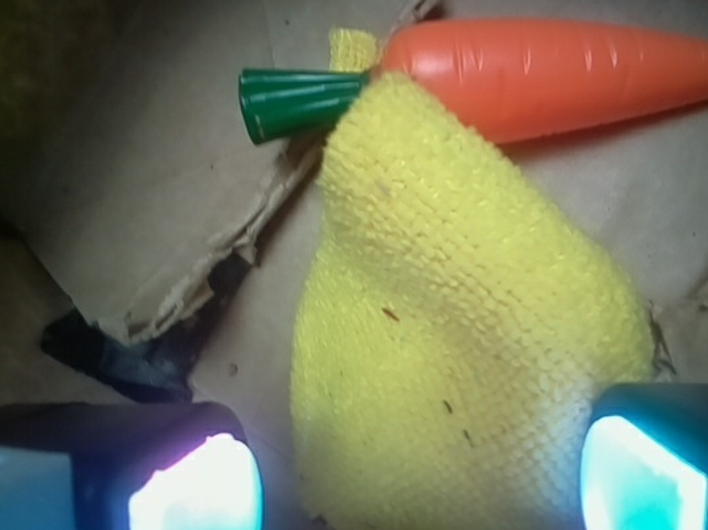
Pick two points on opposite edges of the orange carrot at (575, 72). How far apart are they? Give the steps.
Actual size ≈ 2.6 cm
Opposite edges: (574, 21), (578, 131)
Size in the image = sqrt((578 - 574)^2 + (131 - 21)^2) = 110 px
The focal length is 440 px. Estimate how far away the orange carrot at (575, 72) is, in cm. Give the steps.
Depth = focal length * actual size / size in the image = 440 * 2.6 / 110 = 10.4 cm
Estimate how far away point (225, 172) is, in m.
0.126
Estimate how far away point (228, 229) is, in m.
0.115
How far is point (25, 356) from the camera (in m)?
0.110
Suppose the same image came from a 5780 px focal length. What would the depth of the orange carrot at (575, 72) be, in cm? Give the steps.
Depth = focal length * actual size / size in the image = 5780 * 2.6 / 110 = 136.6 cm
